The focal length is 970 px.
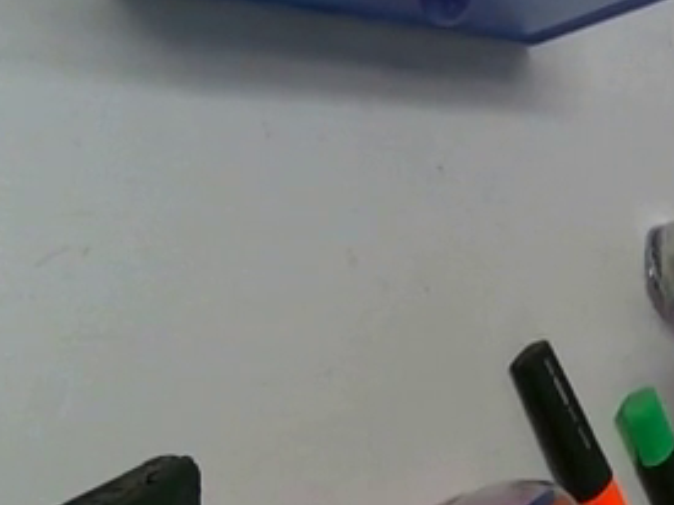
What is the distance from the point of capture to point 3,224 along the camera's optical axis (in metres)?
0.27

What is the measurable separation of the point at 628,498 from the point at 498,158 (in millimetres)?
182

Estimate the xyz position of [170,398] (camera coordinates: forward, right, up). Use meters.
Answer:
(0.295, -0.049, -0.044)

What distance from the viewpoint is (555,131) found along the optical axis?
0.47 m

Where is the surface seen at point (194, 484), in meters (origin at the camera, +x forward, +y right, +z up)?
(0.155, -0.022, -0.037)

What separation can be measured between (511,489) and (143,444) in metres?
0.14

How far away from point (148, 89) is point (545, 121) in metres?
0.22

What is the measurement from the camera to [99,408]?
27.9cm

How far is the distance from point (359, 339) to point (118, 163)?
10.5 centimetres

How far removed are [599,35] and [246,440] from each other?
1.076ft

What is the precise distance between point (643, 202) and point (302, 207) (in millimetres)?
255

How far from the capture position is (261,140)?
13.40 inches

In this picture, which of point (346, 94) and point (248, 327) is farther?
point (346, 94)

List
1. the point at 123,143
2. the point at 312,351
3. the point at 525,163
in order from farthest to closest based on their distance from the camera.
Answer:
the point at 525,163
the point at 312,351
the point at 123,143

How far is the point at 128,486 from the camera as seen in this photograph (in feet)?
0.43

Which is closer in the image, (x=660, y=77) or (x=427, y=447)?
(x=427, y=447)

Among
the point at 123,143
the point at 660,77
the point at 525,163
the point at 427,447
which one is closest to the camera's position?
the point at 123,143

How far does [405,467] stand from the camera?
356 mm

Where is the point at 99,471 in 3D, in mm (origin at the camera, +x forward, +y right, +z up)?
(274, -65, -61)

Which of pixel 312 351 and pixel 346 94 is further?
pixel 346 94

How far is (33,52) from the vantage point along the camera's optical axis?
289mm

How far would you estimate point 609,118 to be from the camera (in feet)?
1.69

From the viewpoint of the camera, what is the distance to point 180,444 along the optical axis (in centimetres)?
29.3
